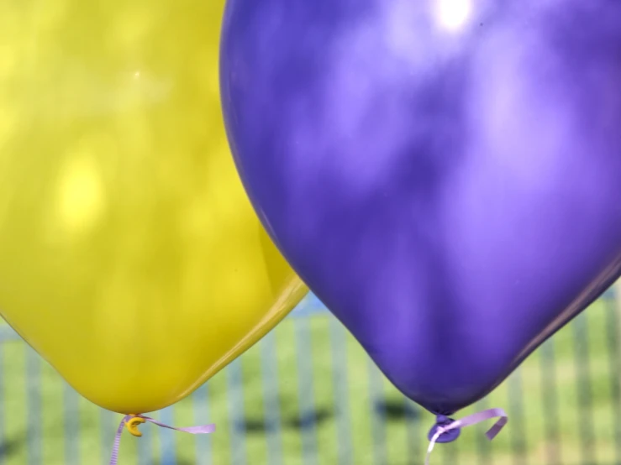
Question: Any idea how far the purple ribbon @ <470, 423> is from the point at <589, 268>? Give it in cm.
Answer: About 12.6 centimeters, straight-line.

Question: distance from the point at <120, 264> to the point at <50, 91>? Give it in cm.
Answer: About 11.9 centimeters.

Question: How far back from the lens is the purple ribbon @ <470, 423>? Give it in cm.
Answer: Close to 73.8 centimeters.

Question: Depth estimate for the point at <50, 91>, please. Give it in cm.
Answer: The point at <50, 91> sits about 76.6 centimeters away.

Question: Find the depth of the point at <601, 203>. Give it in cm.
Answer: That's 66.4 centimeters.

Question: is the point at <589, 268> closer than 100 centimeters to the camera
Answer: Yes.

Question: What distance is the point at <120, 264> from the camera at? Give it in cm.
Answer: Maybe 77.6 centimeters.

